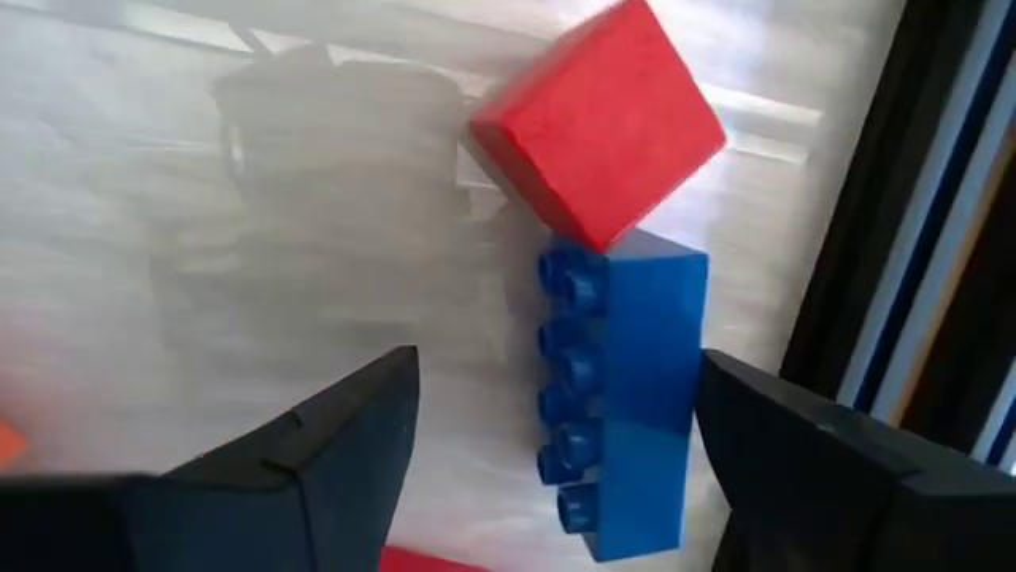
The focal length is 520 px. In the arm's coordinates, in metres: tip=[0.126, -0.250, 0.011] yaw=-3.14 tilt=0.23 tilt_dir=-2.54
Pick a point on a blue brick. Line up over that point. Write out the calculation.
Blue brick: at (619, 336)
Going straight down, the gripper lands at: (556, 371)
Gap right in the image ≈ 0.008 m
Gap up in the image ≈ 0.012 m
Image right, in the arm's axes = (cos(yaw), sin(yaw)) = (cos(-3.14), sin(-3.14)) = (-1.000, -0.002)
Image up, in the arm's axes = (-sin(yaw), cos(yaw)) = (0.002, -1.000)
Move = gap right × image right + gap up × image up = 0.008 × (-1.000, -0.002) + 0.012 × (0.002, -1.000) = (-0.008, -0.012) m
Goal = tip + move = (0.126, -0.250) + (-0.008, -0.012) = (0.118, -0.262) m
Distance to move = √((-0.008)² + (-0.012)²) = 0.014 m
Lined up before the move (within 0.02 m)? 0.014 < 0.02, so yes
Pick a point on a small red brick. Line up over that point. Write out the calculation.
Small red brick: at (597, 132)
Going straight down, the gripper lands at: (556, 371)
Gap right in the image ≈ 0.002 m
Gap up in the image ≈ 0.048 m
Image right, in the arm's axes = (cos(yaw), sin(yaw)) = (cos(-3.14), sin(-3.14)) = (-1.000, -0.002)
Image up, in the arm's axes = (-sin(yaw), cos(yaw)) = (0.002, -1.000)
Move = gap right × image right + gap up × image up = 0.002 × (-1.000, -0.002) + 0.048 × (0.002, -1.000) = (-0.002, -0.048) m
Goal = tip + move = (0.126, -0.250) + (-0.002, -0.048) = (0.124, -0.298) m
Distance to move = √((-0.002)² + (-0.048)²) = 0.048 m
Lined up before the move (within 0.02 m)? 0.048 ≥ 0.02, so no
